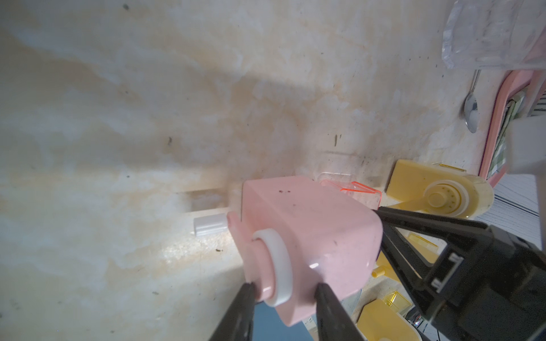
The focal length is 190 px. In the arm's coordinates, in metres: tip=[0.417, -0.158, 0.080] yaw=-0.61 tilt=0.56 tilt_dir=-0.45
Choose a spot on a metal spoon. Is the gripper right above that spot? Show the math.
Metal spoon: pixel (471, 103)
Going straight down, the gripper lands at: (277, 284)
Offset right in the image ≈ 0.370 m
Offset up in the image ≈ 0.069 m
Image right, in the arm's axes = (cos(yaw), sin(yaw)) = (cos(-0.61), sin(-0.61)) = (0.820, -0.573)
Image up, in the arm's axes = (-sin(yaw), cos(yaw)) = (0.573, 0.820)
Move = offset right × image right + offset up × image up = 0.370 × (0.820, -0.573) + 0.069 × (0.573, 0.820) = (0.343, -0.155) m
Goal = tip + move = (0.417, -0.158) + (0.343, -0.155) = (0.760, -0.313) m
Length of the move = √(0.343² + (-0.155)²) = 0.376 m
Lined up (within 0.02 m)? 0.376 ≥ 0.02, so no
